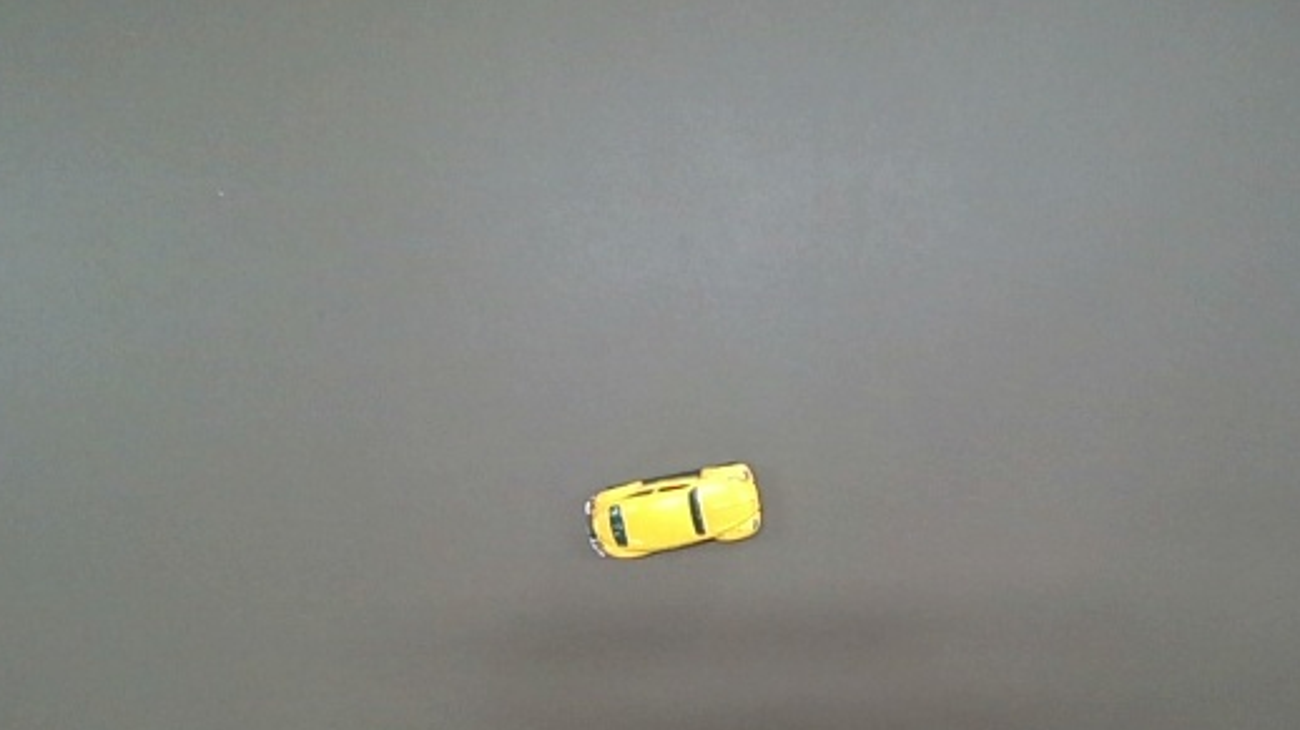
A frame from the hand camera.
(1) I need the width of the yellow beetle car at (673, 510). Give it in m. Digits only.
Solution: 0.05
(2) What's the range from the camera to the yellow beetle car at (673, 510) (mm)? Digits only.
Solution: 597
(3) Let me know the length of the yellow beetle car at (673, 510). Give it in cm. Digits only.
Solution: 11
